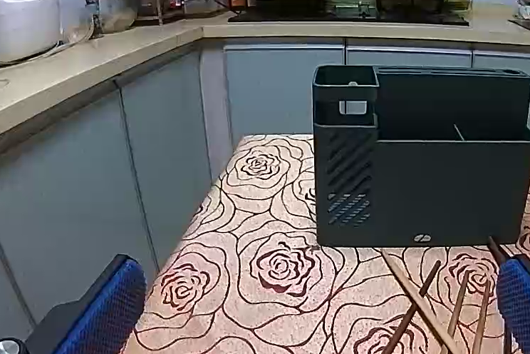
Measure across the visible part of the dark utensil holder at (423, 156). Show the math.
Physical span ≈ 17.0 cm
Edge pixels: (425, 69), (425, 245)
Span in pixels = 245 − 69 = 176 px
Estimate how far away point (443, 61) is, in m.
1.199
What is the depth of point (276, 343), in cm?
30.8
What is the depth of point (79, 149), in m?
0.749
